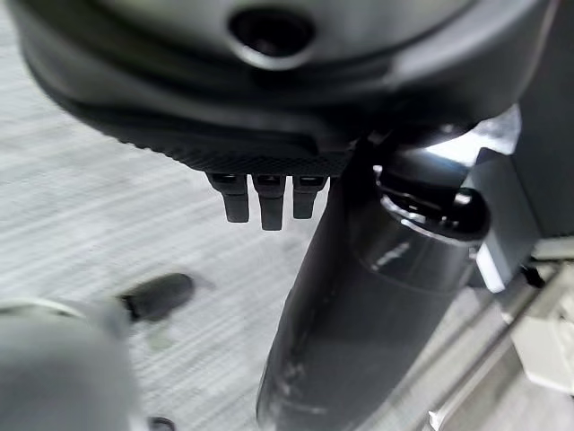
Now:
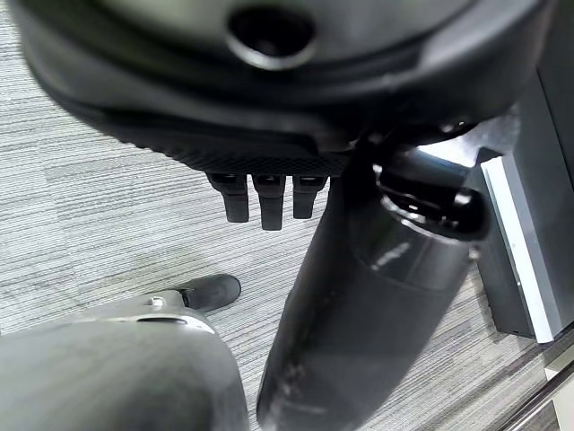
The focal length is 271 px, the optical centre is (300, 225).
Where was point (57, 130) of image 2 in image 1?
out of view
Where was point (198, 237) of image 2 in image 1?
[139, 240]
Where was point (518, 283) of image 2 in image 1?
hidden
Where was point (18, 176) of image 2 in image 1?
out of view
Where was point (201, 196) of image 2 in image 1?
[136, 196]
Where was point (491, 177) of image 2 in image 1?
hidden
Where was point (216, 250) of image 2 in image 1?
[162, 251]
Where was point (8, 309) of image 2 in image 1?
out of view
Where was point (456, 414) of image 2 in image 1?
[427, 370]
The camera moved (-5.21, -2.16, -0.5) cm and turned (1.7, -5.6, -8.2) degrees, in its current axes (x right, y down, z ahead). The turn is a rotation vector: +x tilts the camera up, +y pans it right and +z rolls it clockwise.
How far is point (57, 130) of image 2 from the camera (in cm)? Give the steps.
Same point in image 1: out of view, so can't triangulate
Depth ~ 50.7 cm
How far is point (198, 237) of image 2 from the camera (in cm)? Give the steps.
Same point in image 1: (139, 240)
Lens distortion: small
Without the rotation = (139, 240) rotated by (-1.7, 5.6, 8.2) degrees = (172, 227)
Disparity in x = 172 - 198 = -26 px
Pixels from centre = 172 - 300 = -128 px
Depth = (focal length * move right - pixels from centre * move ahead) / disparity = (271 * (-5.21) - (-128) * (-0.5)) / (-26) = (-1411.91 - 64) / (-26) = -1475.91 / (-26) = 56.8 cm
